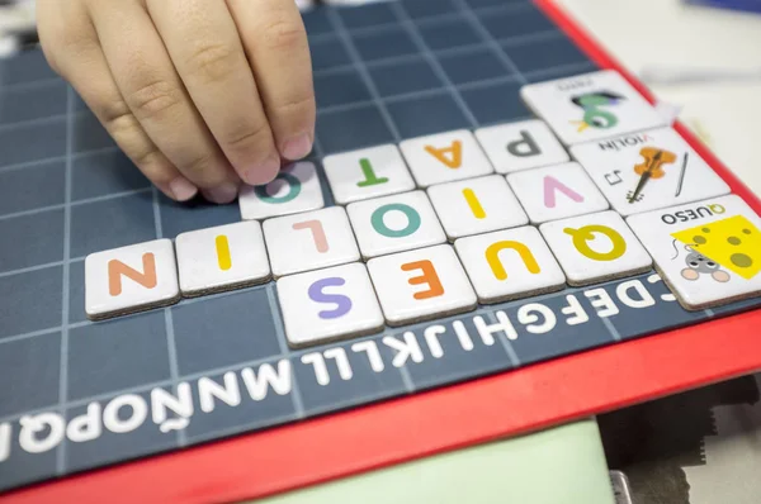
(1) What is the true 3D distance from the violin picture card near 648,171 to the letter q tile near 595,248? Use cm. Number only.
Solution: 3.1
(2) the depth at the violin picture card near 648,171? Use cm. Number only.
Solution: 24.7
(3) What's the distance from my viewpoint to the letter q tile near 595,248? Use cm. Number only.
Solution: 22.8
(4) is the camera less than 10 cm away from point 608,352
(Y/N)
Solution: N
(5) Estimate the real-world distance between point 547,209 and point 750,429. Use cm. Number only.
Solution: 6.5
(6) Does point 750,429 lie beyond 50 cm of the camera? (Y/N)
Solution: N
